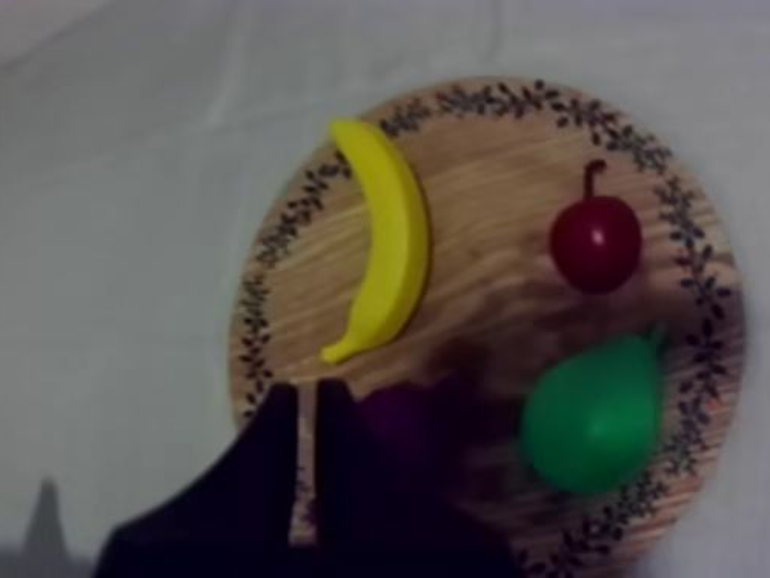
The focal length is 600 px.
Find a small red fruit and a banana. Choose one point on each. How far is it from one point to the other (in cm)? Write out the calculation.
Small red fruit: pixel (597, 229), depth: about 26.1 cm
Banana: pixel (400, 240), depth: about 32.4 cm
Difference in the image plane: about 8.7 cm
Depth difference = 32.4 - 26.1 = 6.3 cm
Distance = sqrt(difference in the image plane^2 + depth difference^2) = sqrt(8.7^2 + 6.3^2) = 10.7 cm
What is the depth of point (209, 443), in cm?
40.2
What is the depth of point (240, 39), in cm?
47.5
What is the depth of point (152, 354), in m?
0.447
